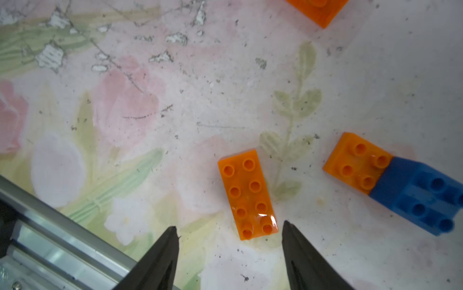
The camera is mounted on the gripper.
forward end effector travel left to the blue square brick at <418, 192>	0.011 m.
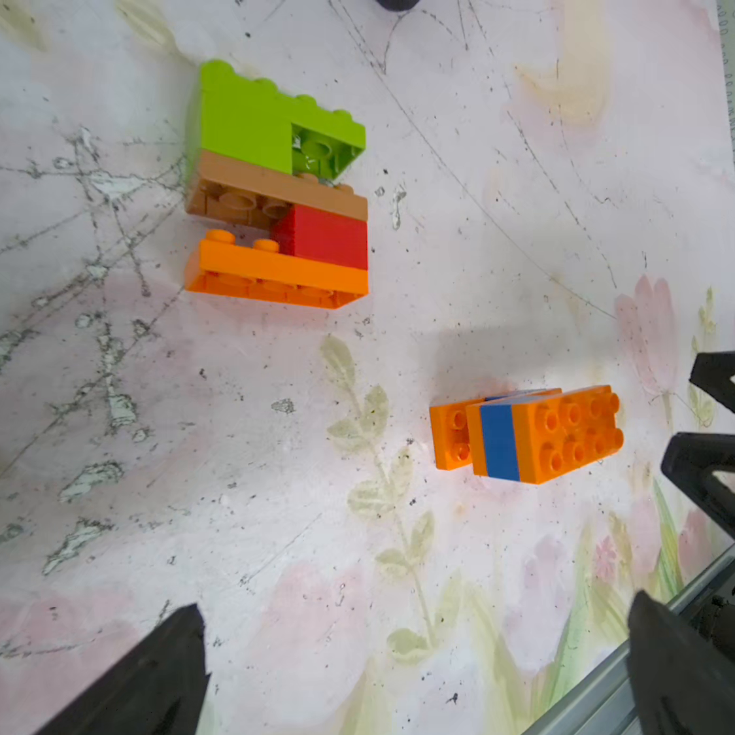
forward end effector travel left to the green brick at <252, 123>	0.116 m.
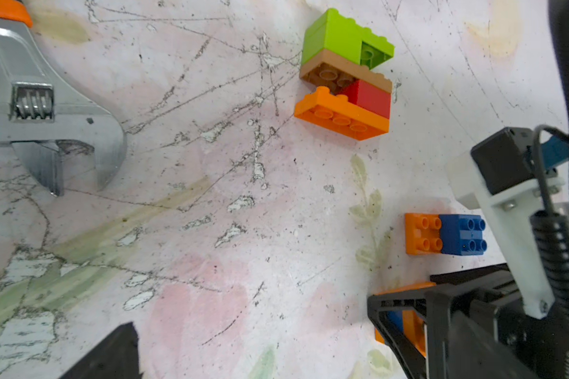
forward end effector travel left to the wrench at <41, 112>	0.082 m.
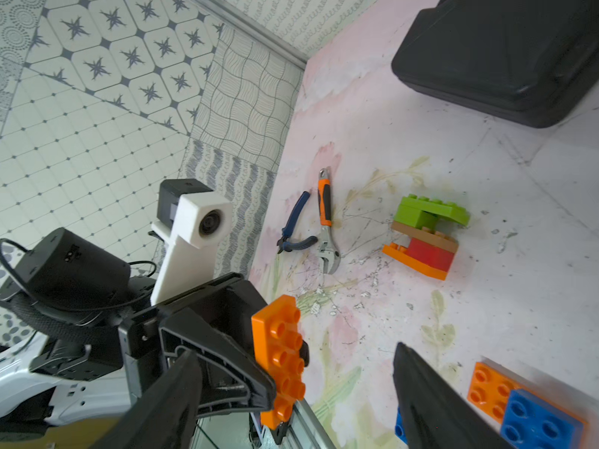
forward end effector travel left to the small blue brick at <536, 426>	0.030 m.
